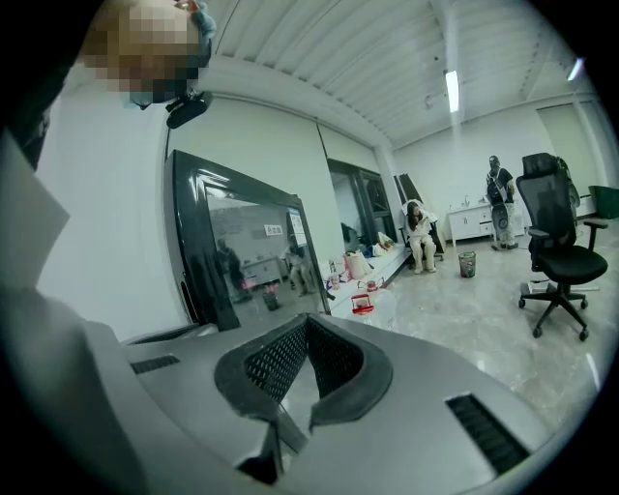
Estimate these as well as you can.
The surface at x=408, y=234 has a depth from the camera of 2.27 m.
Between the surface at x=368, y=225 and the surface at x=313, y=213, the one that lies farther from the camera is the surface at x=368, y=225.
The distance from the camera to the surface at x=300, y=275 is 0.44 m.
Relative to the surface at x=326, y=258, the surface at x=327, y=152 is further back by 0.28 m.
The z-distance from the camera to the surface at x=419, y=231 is 2.00 m.
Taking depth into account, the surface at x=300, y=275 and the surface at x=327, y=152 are 1.99 m apart.
